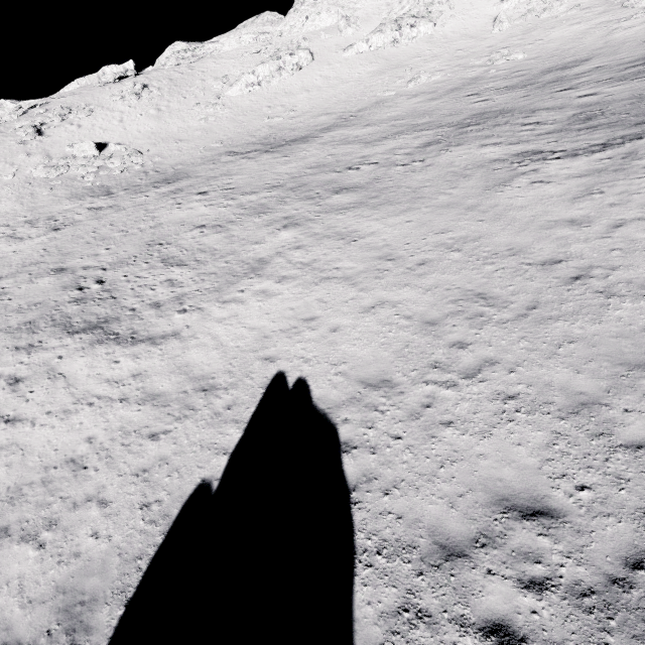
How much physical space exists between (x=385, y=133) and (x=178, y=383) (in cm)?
2312

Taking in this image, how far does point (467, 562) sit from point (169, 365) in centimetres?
1059

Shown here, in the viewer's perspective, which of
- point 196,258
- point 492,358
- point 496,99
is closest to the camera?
point 492,358

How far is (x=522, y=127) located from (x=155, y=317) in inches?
842

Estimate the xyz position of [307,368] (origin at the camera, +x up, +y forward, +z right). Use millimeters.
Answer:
(-1451, 10203, -462)

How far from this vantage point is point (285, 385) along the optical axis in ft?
32.6

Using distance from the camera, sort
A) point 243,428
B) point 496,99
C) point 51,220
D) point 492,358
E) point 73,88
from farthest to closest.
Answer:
1. point 73,88
2. point 51,220
3. point 496,99
4. point 243,428
5. point 492,358

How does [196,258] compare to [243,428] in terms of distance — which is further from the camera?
[196,258]

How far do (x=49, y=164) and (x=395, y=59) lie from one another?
39.9 meters

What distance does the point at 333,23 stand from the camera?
4694 cm

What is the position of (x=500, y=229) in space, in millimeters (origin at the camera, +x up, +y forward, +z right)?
(3444, 11914, 6571)

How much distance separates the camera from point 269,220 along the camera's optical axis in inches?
703

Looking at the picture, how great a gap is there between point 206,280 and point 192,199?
10749 mm

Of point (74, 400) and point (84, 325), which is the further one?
point (84, 325)

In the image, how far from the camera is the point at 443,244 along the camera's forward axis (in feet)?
40.7

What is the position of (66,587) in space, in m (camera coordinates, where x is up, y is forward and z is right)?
(-5.91, 7.21, -5.73)

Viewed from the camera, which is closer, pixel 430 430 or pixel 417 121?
pixel 430 430

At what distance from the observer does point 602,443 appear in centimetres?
622

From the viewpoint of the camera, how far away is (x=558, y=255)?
10.0m

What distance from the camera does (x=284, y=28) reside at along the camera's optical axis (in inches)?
1932

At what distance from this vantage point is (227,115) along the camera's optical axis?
37.9 meters

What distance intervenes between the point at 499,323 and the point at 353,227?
8422 mm

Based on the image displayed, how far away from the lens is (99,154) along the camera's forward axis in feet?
110
